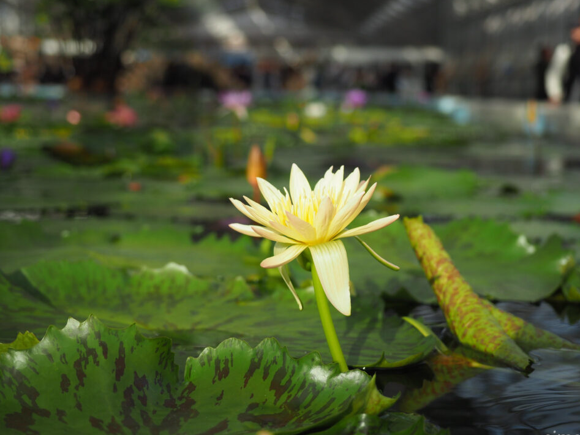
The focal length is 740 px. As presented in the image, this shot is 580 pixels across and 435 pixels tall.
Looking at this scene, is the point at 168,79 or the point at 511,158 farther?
the point at 168,79

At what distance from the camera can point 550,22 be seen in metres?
15.8

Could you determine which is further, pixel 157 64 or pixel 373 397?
pixel 157 64

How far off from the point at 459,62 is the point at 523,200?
2236 cm

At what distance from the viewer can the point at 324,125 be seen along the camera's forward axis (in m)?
7.00

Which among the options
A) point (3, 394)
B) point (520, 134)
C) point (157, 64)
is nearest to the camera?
point (3, 394)

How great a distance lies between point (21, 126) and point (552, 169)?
2896 millimetres

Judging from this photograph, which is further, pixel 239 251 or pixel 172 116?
pixel 172 116

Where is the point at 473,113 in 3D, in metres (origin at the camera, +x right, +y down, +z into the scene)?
(2.87, -1.63, 11.50)

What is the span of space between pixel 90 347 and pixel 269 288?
0.46m

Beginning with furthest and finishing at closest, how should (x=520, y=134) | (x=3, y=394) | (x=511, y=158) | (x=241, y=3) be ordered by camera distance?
1. (x=241, y=3)
2. (x=520, y=134)
3. (x=511, y=158)
4. (x=3, y=394)

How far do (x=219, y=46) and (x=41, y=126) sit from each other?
33.2 m

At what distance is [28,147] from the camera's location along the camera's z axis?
3312 mm

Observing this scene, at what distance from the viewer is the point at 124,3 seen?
5898 mm

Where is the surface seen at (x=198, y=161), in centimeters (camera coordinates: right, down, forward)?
(-36, -22, 290)

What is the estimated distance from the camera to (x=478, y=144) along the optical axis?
4.94 metres

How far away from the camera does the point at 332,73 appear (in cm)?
2776

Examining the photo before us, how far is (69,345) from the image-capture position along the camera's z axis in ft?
1.96

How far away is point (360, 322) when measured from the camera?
86cm

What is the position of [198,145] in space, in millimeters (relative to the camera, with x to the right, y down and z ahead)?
(-519, -407, 4187)

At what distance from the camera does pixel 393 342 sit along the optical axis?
817 millimetres

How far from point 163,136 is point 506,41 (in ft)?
57.3

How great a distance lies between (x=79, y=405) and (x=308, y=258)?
21cm
